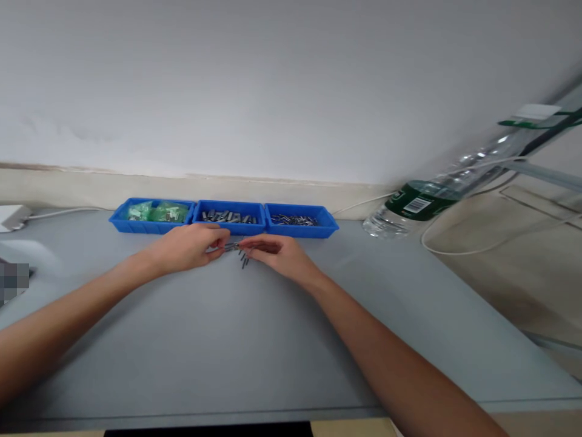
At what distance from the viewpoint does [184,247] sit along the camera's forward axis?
21.5 cm

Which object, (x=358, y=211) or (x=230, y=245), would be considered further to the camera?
(x=358, y=211)

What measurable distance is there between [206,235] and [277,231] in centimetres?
20.5

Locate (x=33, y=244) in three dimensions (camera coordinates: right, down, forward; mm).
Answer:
(-555, 78, 284)

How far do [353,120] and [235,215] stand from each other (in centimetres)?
99.2

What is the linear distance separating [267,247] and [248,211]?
0.134m

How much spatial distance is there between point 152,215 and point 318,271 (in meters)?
0.323

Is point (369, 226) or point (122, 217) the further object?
point (369, 226)

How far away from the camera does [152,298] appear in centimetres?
23.9

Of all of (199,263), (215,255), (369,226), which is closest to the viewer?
(199,263)

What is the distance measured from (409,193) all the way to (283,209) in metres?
0.236

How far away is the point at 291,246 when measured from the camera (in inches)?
11.97

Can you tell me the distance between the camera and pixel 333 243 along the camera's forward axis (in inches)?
19.38

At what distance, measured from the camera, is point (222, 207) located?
413mm

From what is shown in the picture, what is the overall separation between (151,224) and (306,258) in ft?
0.963

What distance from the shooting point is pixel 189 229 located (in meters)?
0.243

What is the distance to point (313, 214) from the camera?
1.643 feet

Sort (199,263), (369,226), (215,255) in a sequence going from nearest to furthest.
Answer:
1. (199,263)
2. (215,255)
3. (369,226)

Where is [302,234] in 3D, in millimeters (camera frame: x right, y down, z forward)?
(22, 46, 440)

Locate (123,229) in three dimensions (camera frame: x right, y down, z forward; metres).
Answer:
(-0.322, 0.028, 0.302)

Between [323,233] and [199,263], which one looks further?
[323,233]

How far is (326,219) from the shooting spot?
0.472 m

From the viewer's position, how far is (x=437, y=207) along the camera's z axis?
437 millimetres
